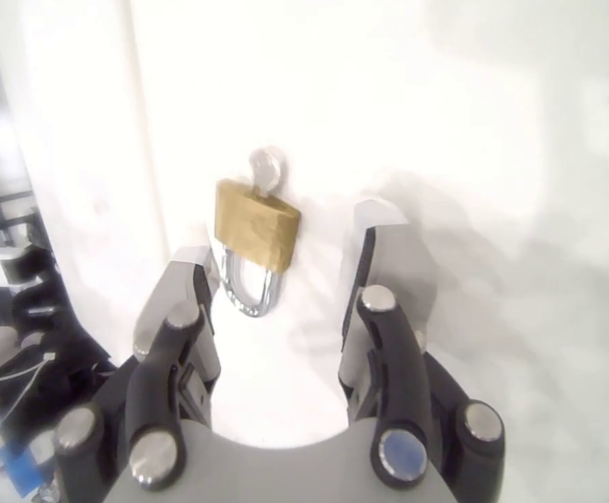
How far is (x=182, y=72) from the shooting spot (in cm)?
16.5

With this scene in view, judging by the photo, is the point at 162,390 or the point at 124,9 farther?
the point at 124,9

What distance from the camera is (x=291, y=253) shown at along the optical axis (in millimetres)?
158

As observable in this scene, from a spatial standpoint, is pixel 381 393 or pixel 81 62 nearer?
pixel 381 393

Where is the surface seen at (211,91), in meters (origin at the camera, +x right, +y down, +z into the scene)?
(-0.046, -0.079, 0.156)

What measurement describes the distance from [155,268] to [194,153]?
0.12 m

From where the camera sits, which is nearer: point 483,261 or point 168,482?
point 168,482

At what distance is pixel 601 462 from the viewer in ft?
0.34

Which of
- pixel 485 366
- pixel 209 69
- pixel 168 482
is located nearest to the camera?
pixel 168 482

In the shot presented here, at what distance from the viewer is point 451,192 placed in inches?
4.16

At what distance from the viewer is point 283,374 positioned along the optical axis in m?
0.20

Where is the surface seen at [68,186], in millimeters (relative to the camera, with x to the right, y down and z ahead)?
(-255, -70, 339)

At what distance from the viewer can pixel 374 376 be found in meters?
0.08

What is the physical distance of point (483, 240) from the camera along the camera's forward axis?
0.344 ft

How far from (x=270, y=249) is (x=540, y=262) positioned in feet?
0.34

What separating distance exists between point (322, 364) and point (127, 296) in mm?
251

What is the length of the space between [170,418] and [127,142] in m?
0.22

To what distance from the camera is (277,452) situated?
6.2 cm

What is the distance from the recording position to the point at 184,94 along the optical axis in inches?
6.67

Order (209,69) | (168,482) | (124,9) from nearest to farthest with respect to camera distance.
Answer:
(168,482) → (209,69) → (124,9)

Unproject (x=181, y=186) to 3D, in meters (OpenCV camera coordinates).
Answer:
(-0.077, -0.041, 0.202)

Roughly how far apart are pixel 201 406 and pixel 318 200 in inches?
3.52

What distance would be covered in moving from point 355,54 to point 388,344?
93 millimetres
